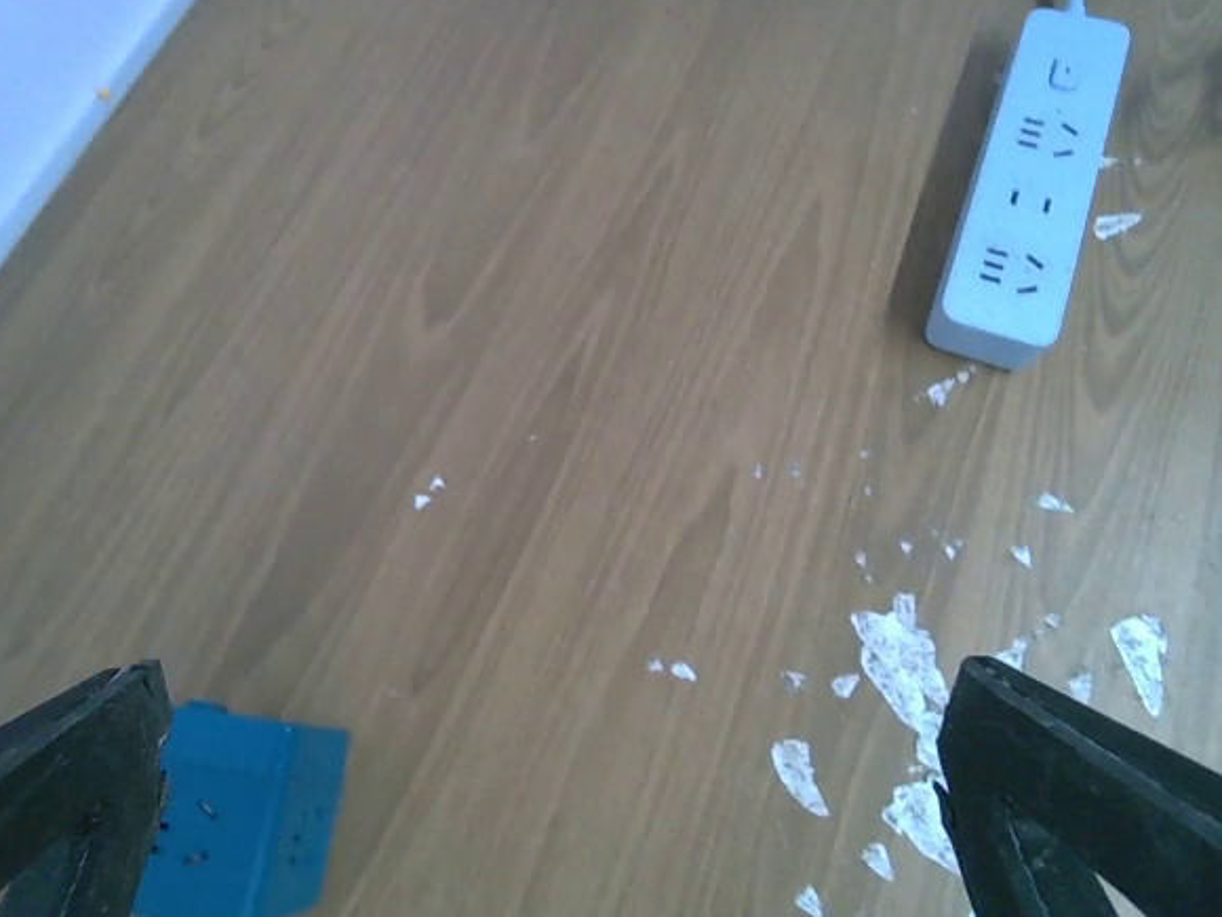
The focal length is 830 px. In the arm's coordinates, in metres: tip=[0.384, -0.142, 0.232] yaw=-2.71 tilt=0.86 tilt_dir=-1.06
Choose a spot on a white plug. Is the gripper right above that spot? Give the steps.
White plug: pixel (999, 306)
Going straight down, the gripper lands at: (615, 758)
Error right in the picture ≈ 0.157 m
Error up in the picture ≈ 0.158 m
Picture right, in the arm's axes = (cos(yaw), sin(yaw)) = (cos(-2.71), sin(-2.71)) = (-0.908, -0.418)
Picture up, in the arm's axes = (-sin(yaw), cos(yaw)) = (0.418, -0.908)
Move = error right * picture right + error up * picture up = 0.157 * (-0.908, -0.418) + 0.158 * (0.418, -0.908) = (-0.077, -0.209) m
New position = tip + move = (0.384, -0.142) + (-0.077, -0.209) = (0.307, -0.351) m
Distance to move = sqrt((-0.077)^2 + (-0.209)^2) = 0.223 m
Lined up (within 0.02 m)? 0.223 >= 0.02, so no
